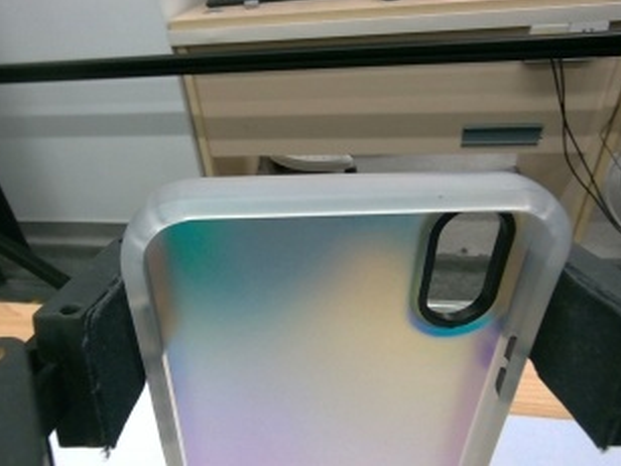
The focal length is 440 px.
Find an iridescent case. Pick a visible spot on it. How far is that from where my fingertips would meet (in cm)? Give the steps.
Where the fingertips would meet: at (331, 256), depth ≈ 11.2 cm
Iridescent case: at (317, 368), depth ≈ 8.4 cm
Forward = object depth - fingertip depth = 8.4 - 11.2 = -2.8 cm
Right of the fingertips ≈ -0.5 cm
Down from the fingertips ≈ 1.9 cm
Distance = √(forward² + right² + down²) = √((-2.8)² + (-0.5)² + 1.9²) = 3.4 cm
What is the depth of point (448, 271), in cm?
138.6
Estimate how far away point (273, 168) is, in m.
2.007
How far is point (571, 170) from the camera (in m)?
1.203
